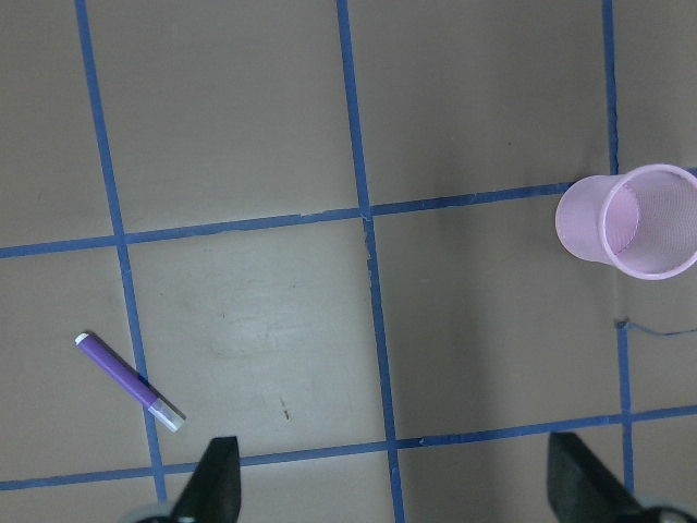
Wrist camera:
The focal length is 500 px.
Operator: Measure how far the surface at (x=639, y=213) and the surface at (x=224, y=328) are from each other. Use cm. Round it. Return JSON.
Robot: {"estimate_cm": 42}
Operator: Next, the distance between the surface at (x=590, y=204) and the surface at (x=392, y=411). Use cm. Round it. Return JSON.
Robot: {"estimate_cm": 27}
Operator: Is it more than 70 cm from the camera to the surface at (x=392, y=411)? Return JSON.
Robot: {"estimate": false}
Operator: What's the distance to the surface at (x=224, y=328) from the camera position in cm? Round it. Return JSON.
Robot: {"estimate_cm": 50}
